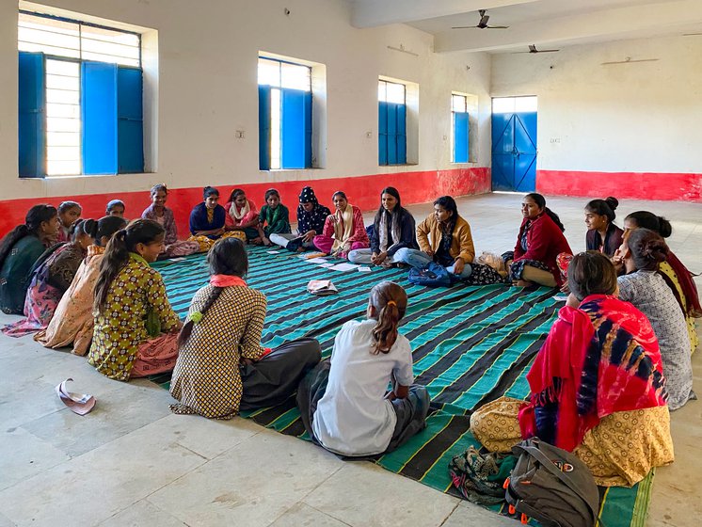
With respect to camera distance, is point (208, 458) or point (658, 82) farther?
point (658, 82)

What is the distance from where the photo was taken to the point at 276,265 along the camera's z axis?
261 inches

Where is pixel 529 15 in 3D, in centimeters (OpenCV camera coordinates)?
(349, -486, 1202)

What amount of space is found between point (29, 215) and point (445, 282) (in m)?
3.44

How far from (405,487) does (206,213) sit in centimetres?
571

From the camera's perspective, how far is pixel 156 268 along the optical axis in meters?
6.35

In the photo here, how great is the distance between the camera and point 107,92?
739 cm

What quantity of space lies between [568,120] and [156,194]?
468 inches

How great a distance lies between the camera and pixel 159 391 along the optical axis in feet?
10.5

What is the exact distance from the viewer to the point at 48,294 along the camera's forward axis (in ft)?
13.7

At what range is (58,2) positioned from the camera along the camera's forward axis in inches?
259

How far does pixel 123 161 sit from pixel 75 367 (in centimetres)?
474

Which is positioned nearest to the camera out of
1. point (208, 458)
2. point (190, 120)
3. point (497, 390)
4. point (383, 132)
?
point (208, 458)

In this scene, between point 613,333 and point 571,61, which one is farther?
point 571,61

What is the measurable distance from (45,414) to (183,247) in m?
4.22

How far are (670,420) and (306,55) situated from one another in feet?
28.2

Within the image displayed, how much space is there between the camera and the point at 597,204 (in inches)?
186

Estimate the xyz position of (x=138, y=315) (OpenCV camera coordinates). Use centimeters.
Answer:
(-114, 28, 330)

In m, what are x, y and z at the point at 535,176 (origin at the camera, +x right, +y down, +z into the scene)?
(4.95, -2.33, 16.44)

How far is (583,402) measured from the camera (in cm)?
222

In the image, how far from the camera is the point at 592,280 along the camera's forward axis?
2309 millimetres

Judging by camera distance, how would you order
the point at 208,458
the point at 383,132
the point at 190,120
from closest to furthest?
1. the point at 208,458
2. the point at 190,120
3. the point at 383,132
